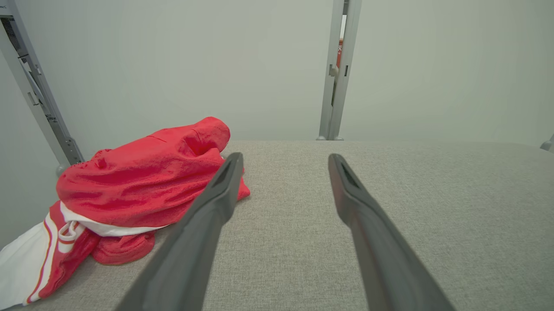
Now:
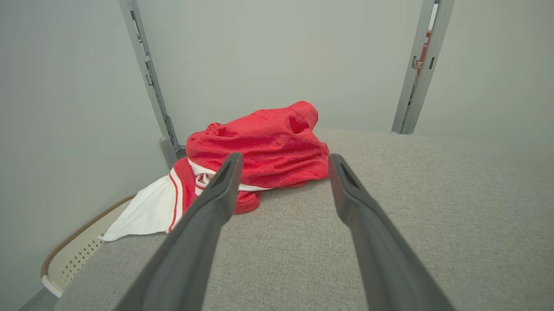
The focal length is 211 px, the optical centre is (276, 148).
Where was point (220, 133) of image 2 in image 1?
[100, 164]
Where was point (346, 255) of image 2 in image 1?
[249, 295]
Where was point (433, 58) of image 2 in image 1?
[346, 66]
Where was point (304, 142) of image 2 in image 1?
[205, 166]
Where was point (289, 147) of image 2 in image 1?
[185, 173]
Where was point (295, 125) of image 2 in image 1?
[197, 146]
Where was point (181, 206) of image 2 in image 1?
[51, 264]
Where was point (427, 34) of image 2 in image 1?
[340, 42]
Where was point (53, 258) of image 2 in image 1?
out of view
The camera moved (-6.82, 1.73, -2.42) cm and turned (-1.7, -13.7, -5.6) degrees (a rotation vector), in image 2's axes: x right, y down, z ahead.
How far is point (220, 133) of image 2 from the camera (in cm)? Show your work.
Same point in image 1: (100, 164)
Lens distortion: too large to triangulate
Depth ≈ 32.5 cm
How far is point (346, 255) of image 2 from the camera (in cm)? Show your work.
Same point in image 1: (249, 295)
Lens distortion: small
Without the rotation = (249, 295) rotated by (1.7, 13.7, 5.6) degrees = (286, 284)
Parallax in x = 286 - 346 = -60 px
Pixels from centre = 286 - 276 = 10 px
Depth = (focal length · move right - pixels from centre · move ahead) / parallax = (211 · (-6.82) - 10 · (-2.42)) / (-60) = (-1439.02 - (-24.2)) / (-60) = -1414.82 / (-60) = 23.6 cm
